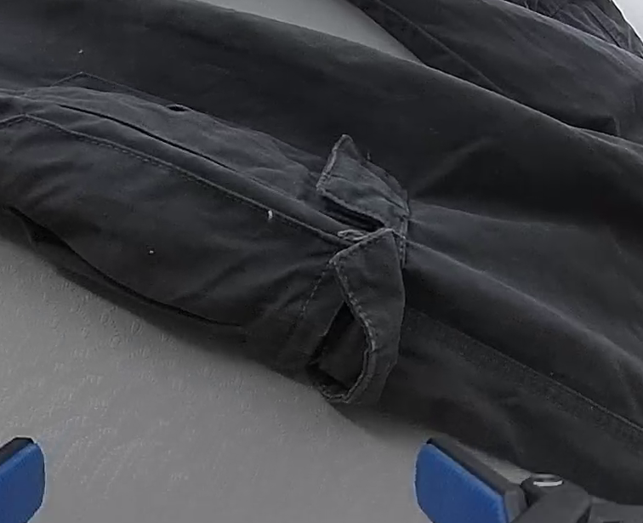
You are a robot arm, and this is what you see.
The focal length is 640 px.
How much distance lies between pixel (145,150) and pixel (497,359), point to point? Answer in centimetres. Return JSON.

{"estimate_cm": 17.4}

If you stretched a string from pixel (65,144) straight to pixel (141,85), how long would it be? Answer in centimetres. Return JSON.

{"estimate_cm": 7.7}

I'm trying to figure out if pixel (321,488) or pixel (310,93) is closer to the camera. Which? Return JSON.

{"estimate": "pixel (321,488)"}

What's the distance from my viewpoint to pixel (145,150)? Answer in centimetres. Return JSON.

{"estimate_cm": 24.7}

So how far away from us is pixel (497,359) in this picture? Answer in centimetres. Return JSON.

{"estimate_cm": 27.1}

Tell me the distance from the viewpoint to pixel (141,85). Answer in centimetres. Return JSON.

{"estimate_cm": 30.6}

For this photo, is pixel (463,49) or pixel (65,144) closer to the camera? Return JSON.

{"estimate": "pixel (65,144)"}

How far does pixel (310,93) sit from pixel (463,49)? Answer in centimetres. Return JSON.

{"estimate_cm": 14.4}

